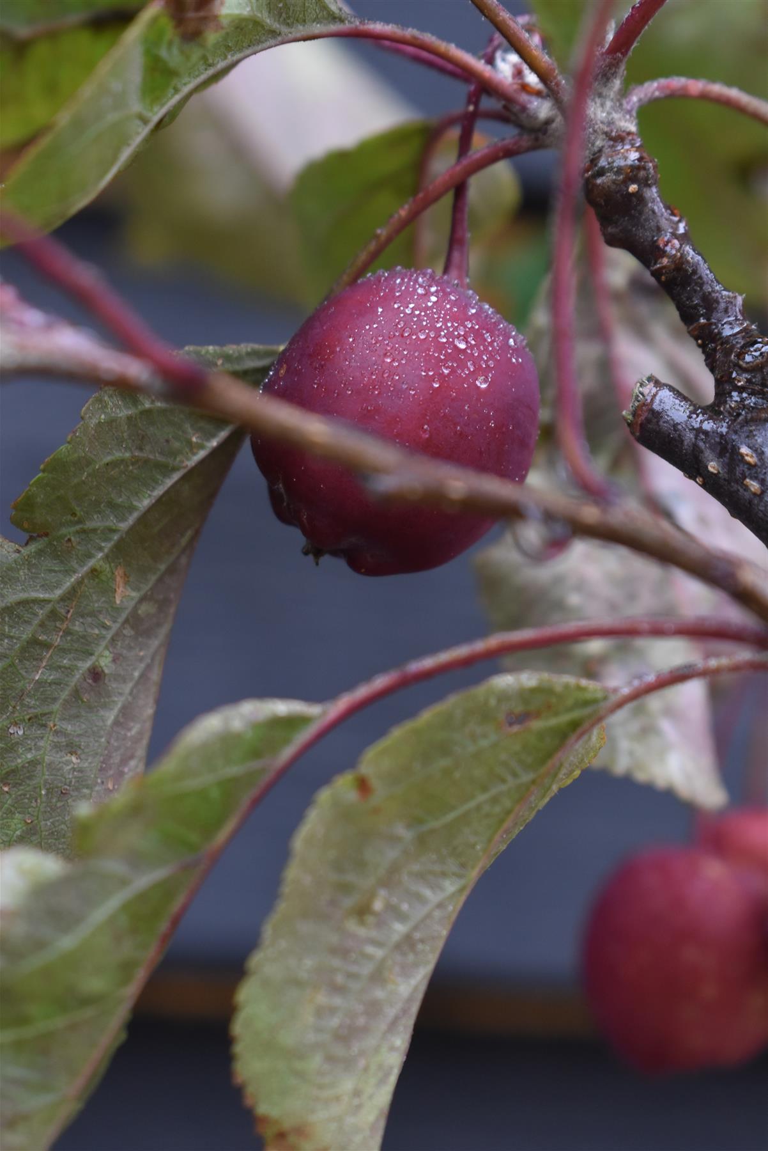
(1) In this picture, how far from the camera is the wet leaf at (x=612, y=592)?
(A) 0.105 meters
(B) 0.207 meters
Solution: (B) 0.207 meters
(2) Which one is closer to the lens, the green leaf at (x=377, y=195) or the red crab apple at (x=408, y=402), in this image?
(A) the red crab apple
(B) the green leaf
Solution: (A) the red crab apple
(3) Now find how far the fruit stem at (x=461, y=189) is from the red crab apple at (x=408, y=402).
(A) 0.237 meters
(B) 0.056 meters
(C) 0.116 meters
(D) 0.028 meters
Solution: (D) 0.028 meters
